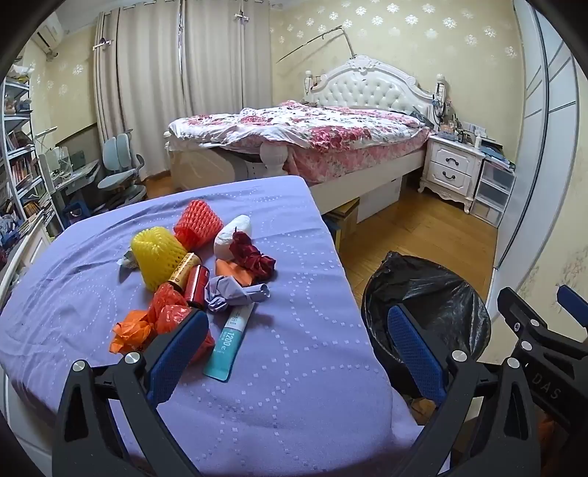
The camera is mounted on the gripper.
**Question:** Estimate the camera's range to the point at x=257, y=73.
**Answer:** 253.0 cm

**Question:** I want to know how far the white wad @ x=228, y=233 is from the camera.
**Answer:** 27.0 cm

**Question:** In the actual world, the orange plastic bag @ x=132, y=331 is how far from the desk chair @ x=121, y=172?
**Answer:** 255.7 cm

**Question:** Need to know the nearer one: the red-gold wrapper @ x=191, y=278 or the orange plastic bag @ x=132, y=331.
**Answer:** the orange plastic bag

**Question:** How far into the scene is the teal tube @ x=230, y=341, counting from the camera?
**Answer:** 18.1 cm

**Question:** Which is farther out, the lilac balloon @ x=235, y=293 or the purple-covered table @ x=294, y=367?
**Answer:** the lilac balloon

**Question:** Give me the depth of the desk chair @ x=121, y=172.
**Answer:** 180.7 cm

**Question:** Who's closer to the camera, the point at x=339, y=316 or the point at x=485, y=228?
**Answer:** the point at x=339, y=316

